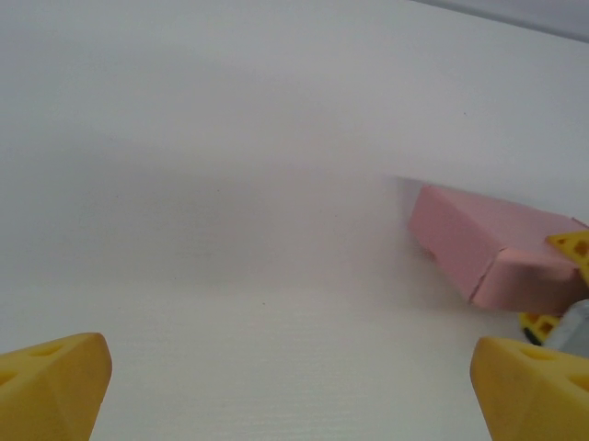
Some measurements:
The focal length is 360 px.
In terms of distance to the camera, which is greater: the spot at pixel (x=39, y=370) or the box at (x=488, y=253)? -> the box at (x=488, y=253)
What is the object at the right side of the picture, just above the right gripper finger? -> A pink box-shaped block
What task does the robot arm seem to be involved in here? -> It seems to be handling or moving a block on a white surface.
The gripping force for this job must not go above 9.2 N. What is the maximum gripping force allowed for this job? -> 9.2 N
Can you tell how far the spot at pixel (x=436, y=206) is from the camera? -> 272 mm
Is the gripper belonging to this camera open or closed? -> The gripper is open, with its fingers spread wide apart.
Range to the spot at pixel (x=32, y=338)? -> 223 mm
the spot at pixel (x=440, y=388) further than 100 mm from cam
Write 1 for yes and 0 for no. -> 1
